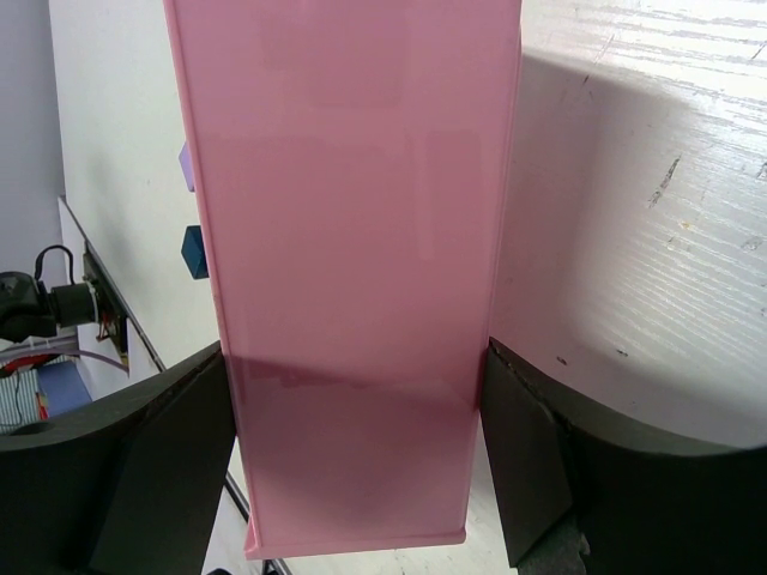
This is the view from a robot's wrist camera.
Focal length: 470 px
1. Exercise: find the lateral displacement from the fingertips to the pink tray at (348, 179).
2 mm to the left
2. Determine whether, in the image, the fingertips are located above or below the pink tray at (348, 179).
Below
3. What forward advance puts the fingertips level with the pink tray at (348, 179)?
About 8 mm
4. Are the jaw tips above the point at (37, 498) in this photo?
Yes
